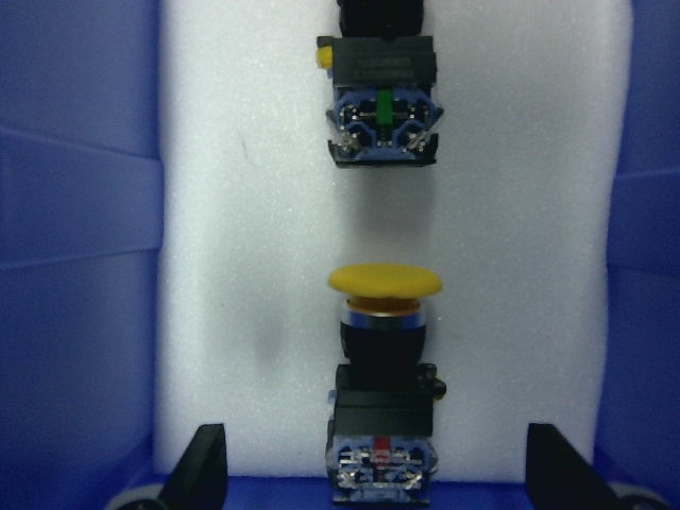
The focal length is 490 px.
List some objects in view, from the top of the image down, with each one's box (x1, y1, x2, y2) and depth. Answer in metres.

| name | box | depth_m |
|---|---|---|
| white foam sheet | [155, 0, 631, 481] | 0.185 |
| blue plastic bin | [0, 0, 680, 510] | 0.137 |
| yellow push button switch | [328, 264, 442, 301] | 0.167 |

